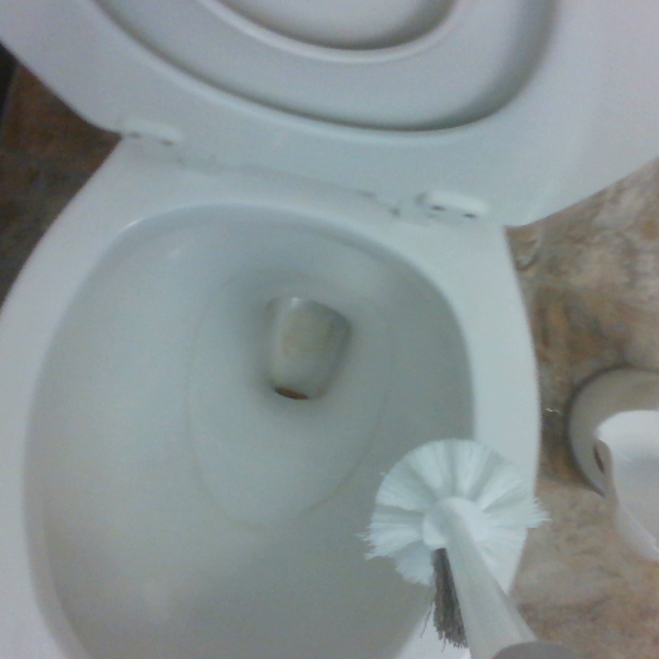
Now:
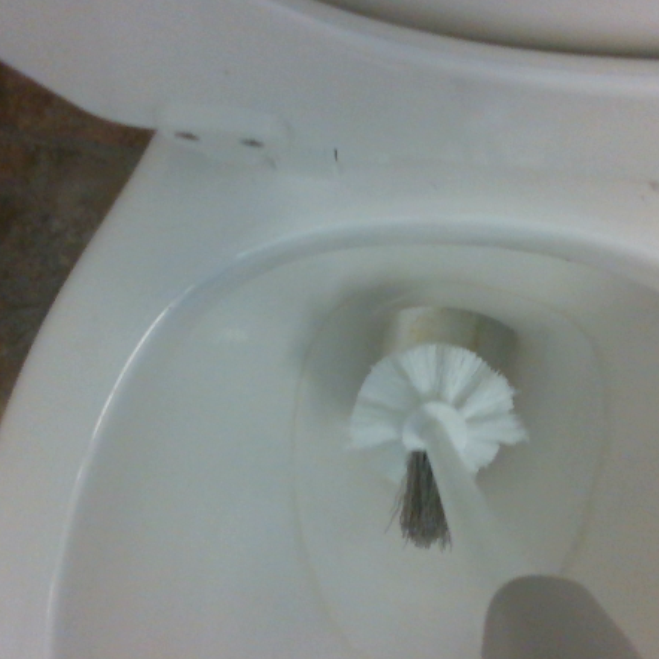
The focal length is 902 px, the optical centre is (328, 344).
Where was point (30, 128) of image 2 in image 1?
[37, 153]
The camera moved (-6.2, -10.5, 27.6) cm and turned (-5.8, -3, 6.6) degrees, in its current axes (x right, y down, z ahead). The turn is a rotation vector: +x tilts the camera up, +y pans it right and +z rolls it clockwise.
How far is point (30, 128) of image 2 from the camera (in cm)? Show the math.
Match in image 1: (37, 153)
Lens distortion: small
Without the rotation = (37, 153) rotated by (5.8, 3, -6.6) degrees = (56, 92)
Disparity in y = 92 - 128 = -36 px
Pixels from centre = 92 - 344 = -252 px
Depth = (focal length * move down - pixels from centre * move ahead) / disparity = (902 * (-10.5) - (-252) * 27.6) / (-36) = (-9471 - (-6955.2)) / (-36) = -2515.8 / (-36) = 69.9 cm
